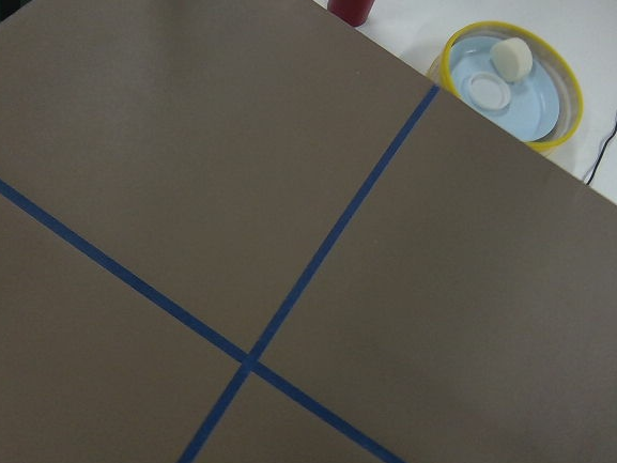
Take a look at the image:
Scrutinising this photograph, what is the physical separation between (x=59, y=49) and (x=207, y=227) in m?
0.246

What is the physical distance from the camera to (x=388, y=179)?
21.18 inches

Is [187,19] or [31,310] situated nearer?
[31,310]

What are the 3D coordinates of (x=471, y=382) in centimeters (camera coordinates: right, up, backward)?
(15.5, -14.4, -47.4)

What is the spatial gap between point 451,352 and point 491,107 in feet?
1.286

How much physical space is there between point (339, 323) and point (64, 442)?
0.803 ft

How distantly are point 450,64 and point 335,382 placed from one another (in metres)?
0.497

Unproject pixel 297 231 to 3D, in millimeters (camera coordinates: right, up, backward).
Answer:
(-11, 0, -493)

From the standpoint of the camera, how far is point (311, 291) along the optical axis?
473 mm

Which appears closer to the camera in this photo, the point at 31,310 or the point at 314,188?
the point at 31,310

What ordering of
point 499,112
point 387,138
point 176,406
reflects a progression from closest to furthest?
point 176,406 < point 387,138 < point 499,112

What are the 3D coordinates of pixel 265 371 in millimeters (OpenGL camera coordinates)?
(-37, -123, -437)

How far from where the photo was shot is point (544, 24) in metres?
0.861

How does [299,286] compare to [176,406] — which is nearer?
[176,406]

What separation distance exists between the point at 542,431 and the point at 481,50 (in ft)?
1.751

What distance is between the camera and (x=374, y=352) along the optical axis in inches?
18.28

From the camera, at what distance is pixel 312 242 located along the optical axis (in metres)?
0.492

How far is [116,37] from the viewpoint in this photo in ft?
1.734

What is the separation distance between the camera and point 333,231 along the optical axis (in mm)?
501

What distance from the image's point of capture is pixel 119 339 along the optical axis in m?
0.420

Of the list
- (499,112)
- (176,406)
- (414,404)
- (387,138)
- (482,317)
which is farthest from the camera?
(499,112)

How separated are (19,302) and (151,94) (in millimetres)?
237

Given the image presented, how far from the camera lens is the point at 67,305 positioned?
421 millimetres
